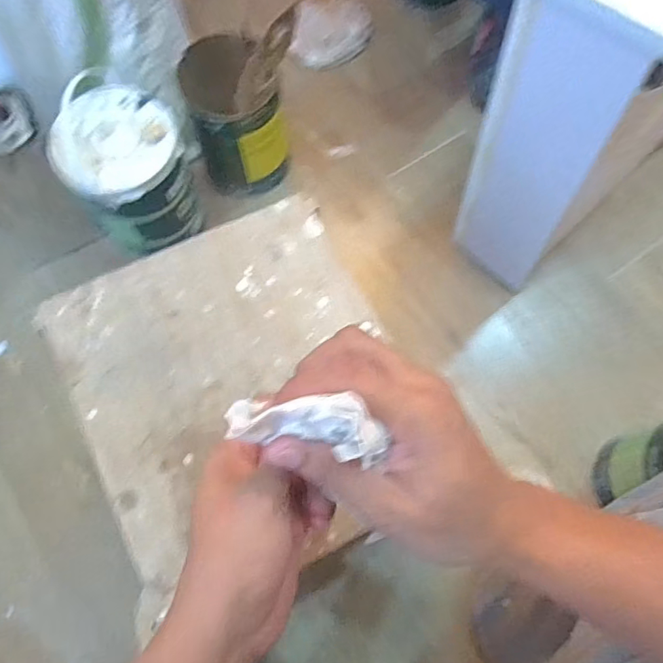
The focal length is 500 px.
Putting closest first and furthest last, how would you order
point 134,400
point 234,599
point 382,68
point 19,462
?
1. point 234,599
2. point 134,400
3. point 19,462
4. point 382,68

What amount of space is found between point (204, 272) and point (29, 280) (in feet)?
1.692

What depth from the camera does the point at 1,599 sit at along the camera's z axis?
2.391ft

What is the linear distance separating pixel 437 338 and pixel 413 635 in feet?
1.499

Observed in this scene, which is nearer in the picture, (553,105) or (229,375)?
(229,375)

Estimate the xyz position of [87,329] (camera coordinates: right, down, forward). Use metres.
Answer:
(-0.246, -0.002, 0.514)

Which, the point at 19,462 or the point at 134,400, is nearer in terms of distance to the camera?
the point at 134,400

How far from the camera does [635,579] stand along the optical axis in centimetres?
23.9

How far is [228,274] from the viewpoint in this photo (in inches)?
21.15

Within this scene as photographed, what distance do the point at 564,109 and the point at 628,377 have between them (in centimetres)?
47.0

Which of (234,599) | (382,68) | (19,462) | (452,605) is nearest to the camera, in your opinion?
(234,599)

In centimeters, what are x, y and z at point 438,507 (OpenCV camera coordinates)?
(5.1, 8.3, 23.3)

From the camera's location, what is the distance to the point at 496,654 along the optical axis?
663 millimetres

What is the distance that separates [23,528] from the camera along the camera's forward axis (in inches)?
29.84

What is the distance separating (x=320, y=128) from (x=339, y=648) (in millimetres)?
906

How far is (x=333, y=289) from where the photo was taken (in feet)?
1.746

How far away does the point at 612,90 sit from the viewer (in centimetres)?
51.2

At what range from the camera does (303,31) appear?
40.79 inches

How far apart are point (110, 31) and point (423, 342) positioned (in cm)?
67.2

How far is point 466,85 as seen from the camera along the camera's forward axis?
40.16 inches

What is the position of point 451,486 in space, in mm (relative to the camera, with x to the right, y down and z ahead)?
(56, 73, 232)

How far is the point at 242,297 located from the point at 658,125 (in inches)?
31.67

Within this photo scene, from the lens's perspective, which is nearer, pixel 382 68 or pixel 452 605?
pixel 452 605
